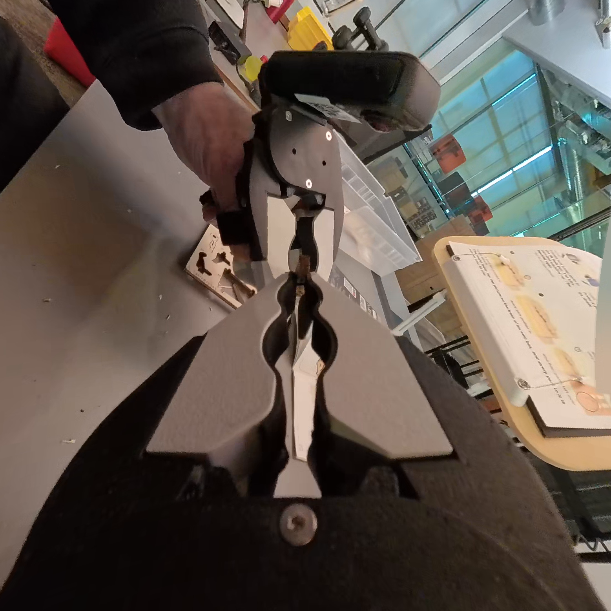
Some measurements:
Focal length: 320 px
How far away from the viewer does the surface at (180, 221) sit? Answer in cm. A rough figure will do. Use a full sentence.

In this image, the depth of the surface at (180, 221) is roughly 30 centimeters.

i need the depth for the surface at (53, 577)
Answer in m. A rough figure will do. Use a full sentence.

The surface at (53, 577) sits 0.05 meters from the camera.

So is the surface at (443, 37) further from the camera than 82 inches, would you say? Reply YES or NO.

YES.

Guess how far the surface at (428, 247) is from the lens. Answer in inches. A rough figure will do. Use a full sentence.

Seen from the camera, the surface at (428, 247) lies at a depth of 141 inches.

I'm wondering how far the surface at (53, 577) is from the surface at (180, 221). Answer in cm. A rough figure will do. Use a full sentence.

The surface at (180, 221) and the surface at (53, 577) are 30 centimeters apart.

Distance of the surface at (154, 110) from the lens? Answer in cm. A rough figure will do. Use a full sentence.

The surface at (154, 110) lies at roughly 25 centimeters from the camera.

